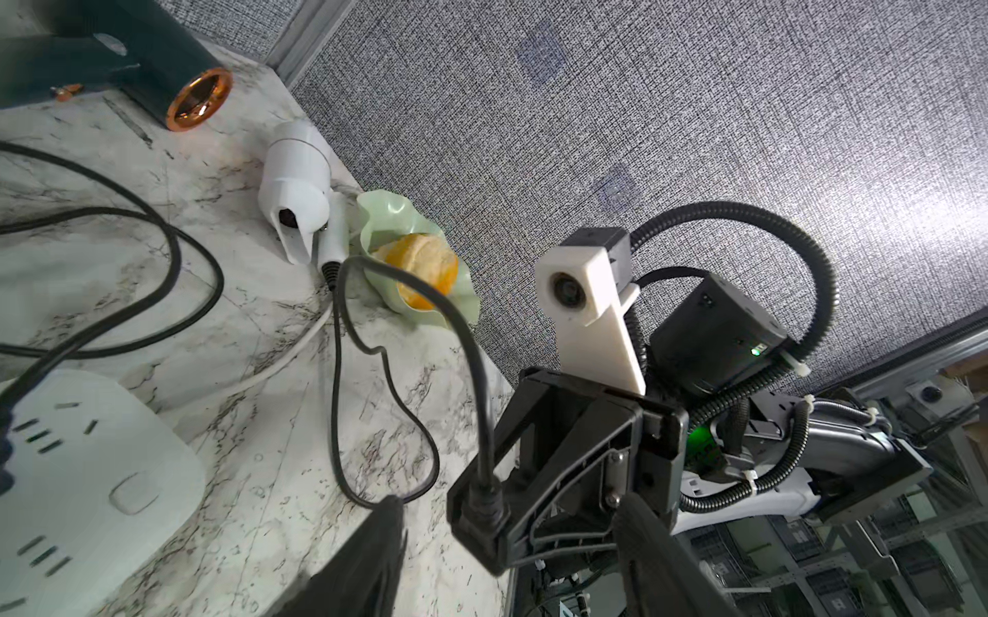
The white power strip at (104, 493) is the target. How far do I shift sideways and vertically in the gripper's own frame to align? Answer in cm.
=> 18.3 cm left, then 5.1 cm down
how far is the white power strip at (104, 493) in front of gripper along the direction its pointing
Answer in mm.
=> ~44 mm
